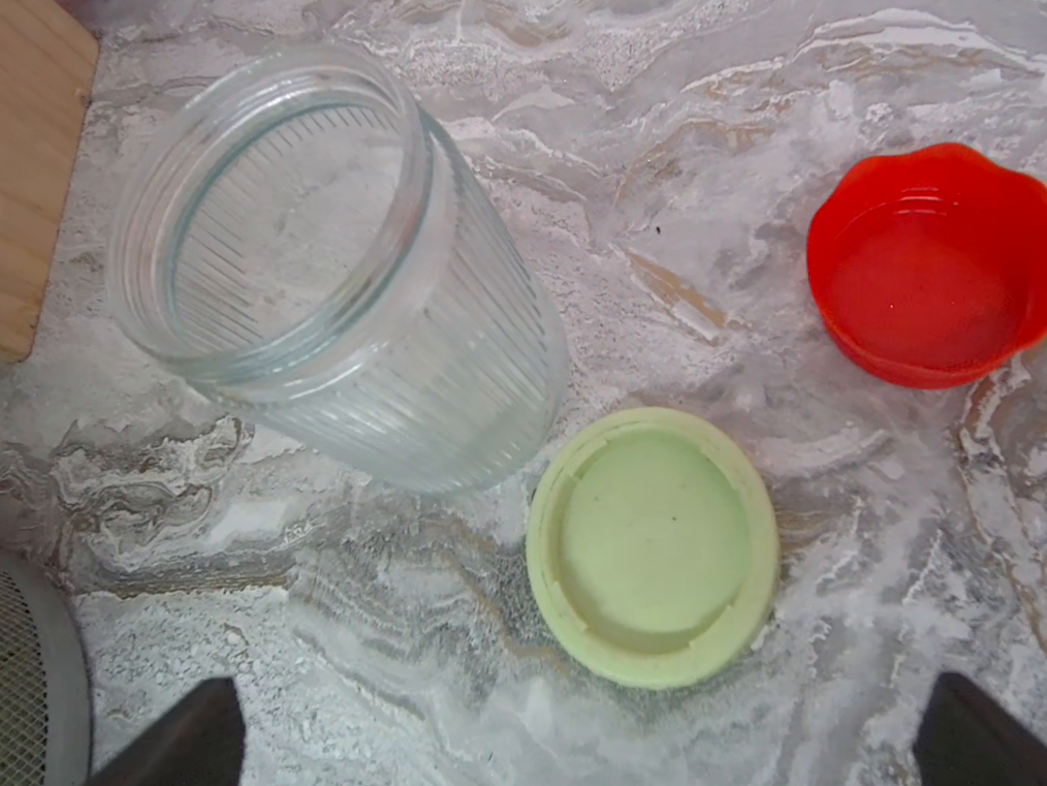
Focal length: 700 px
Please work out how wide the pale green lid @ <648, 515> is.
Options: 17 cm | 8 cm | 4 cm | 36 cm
8 cm

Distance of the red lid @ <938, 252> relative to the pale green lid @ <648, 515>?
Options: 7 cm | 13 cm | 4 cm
13 cm

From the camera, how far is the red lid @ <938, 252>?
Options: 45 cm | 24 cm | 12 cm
24 cm

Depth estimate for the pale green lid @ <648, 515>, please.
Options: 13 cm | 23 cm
23 cm

